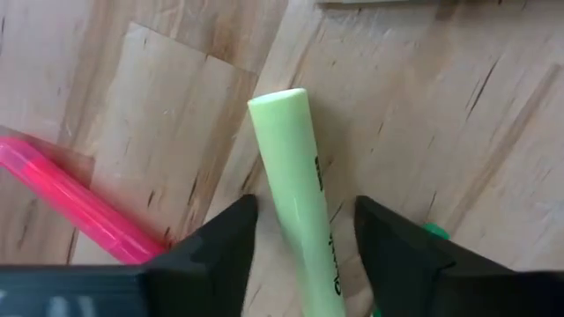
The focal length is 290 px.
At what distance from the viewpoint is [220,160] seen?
0.089 metres

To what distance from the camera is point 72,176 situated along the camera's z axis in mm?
90

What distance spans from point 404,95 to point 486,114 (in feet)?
0.086

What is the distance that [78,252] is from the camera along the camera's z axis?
100 mm

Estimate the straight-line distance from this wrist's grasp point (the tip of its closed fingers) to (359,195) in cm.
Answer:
2.3

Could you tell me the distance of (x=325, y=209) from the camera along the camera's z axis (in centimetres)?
8.4

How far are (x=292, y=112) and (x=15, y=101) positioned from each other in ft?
0.265

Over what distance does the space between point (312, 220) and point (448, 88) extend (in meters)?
0.055

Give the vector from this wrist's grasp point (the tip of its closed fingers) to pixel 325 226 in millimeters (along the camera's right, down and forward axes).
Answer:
(2, 0, -25)

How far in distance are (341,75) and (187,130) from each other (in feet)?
0.158

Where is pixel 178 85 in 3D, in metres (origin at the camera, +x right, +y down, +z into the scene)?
(-0.030, -0.022, 0.081)

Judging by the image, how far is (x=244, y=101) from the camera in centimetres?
8.3

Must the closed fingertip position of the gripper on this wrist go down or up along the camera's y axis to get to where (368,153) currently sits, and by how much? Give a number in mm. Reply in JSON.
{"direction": "up", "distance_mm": 22}

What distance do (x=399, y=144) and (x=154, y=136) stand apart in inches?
2.95

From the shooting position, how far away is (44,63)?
0.079 m

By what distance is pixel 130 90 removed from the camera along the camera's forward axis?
8.1cm

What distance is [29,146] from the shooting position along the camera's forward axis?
8.6cm

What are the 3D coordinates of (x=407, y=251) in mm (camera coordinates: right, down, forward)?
(30, 22, 70)

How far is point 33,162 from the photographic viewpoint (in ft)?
0.279

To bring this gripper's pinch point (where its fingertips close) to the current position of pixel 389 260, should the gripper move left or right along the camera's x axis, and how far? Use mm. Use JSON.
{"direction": "right", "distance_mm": 19}

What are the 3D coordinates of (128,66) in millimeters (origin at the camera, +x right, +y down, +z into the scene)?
(-44, -27, 79)

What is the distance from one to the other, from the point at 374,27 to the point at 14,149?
0.111 meters
